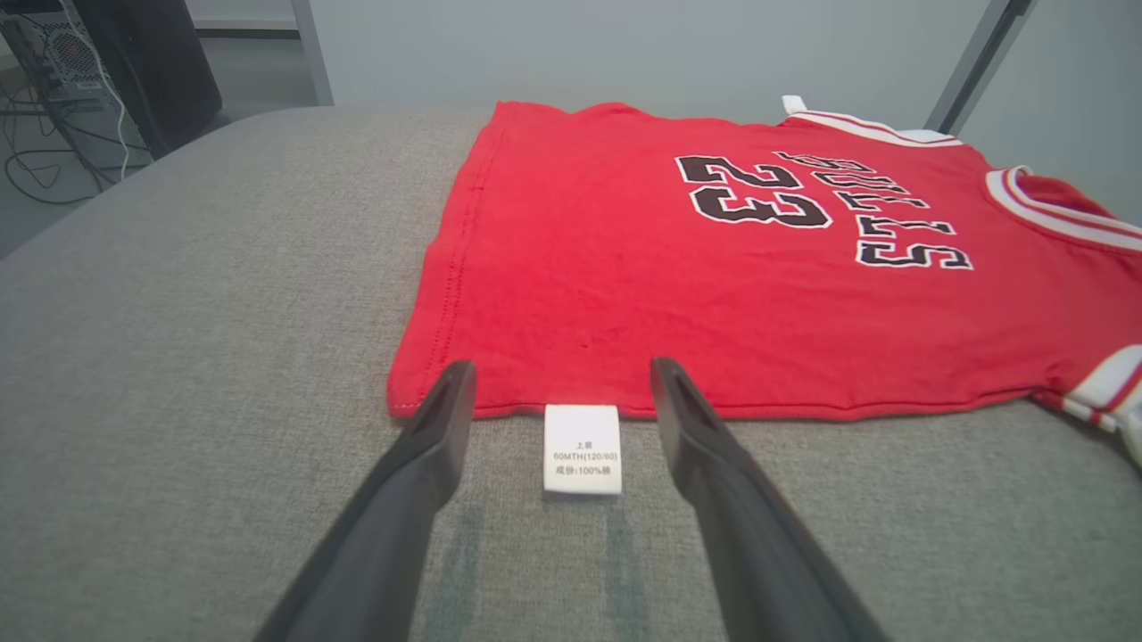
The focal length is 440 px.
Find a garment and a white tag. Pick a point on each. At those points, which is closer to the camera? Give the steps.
Garment: pixel (866, 277), depth ≈ 21.7 cm
White tag: pixel (581, 426), depth ≈ 15.3 cm
Comparison: 15.3 < 21.7
Answer: white tag
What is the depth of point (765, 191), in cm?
27.5
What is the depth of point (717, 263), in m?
0.219
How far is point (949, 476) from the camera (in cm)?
15.3
